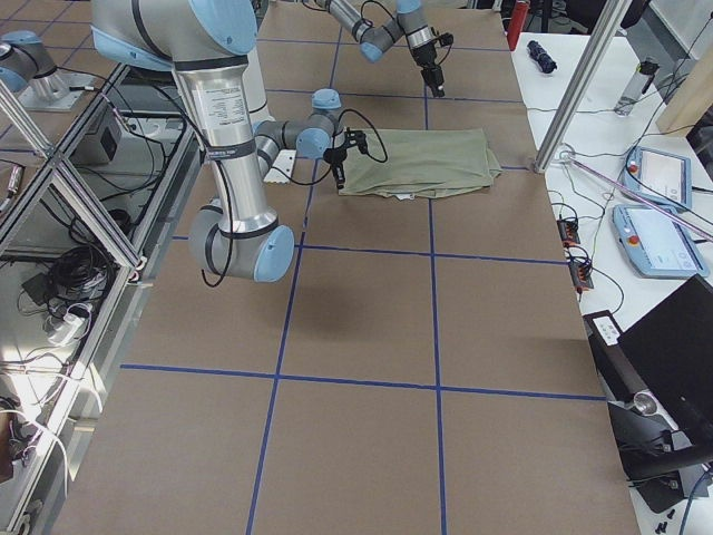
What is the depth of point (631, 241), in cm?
134.7
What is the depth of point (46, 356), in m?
1.782
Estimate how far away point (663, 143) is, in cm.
169.3
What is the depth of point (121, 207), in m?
2.282
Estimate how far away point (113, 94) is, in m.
1.825
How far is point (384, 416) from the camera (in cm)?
96.6
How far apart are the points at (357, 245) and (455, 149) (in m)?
0.559
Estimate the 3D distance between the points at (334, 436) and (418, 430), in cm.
19.3
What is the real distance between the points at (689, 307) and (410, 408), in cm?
60.8
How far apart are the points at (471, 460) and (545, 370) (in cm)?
29.9
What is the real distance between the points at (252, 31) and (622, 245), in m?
1.313
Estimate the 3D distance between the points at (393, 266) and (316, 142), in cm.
41.7
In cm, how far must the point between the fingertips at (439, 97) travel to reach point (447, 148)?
18.1
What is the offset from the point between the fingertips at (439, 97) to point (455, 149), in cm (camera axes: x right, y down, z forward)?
6.2, 18.0, 2.4
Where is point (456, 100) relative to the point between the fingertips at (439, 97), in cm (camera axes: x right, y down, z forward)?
11.2, -7.2, 21.5
